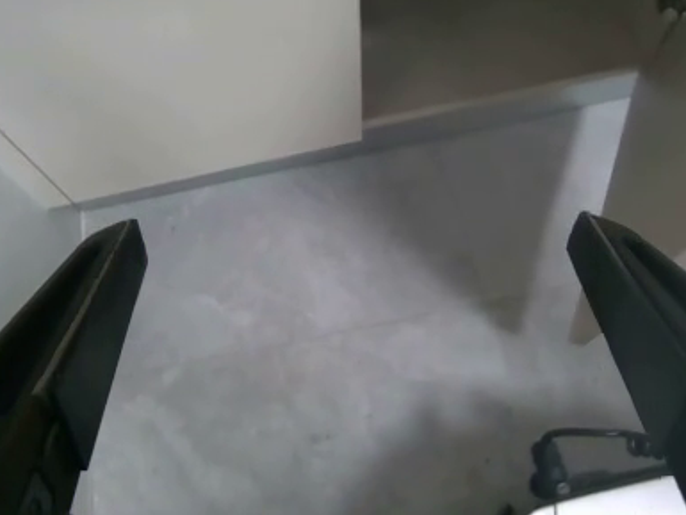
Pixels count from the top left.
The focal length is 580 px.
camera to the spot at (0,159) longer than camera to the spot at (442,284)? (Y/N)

N

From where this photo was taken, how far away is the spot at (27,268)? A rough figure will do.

26 inches

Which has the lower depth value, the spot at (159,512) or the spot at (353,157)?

the spot at (159,512)

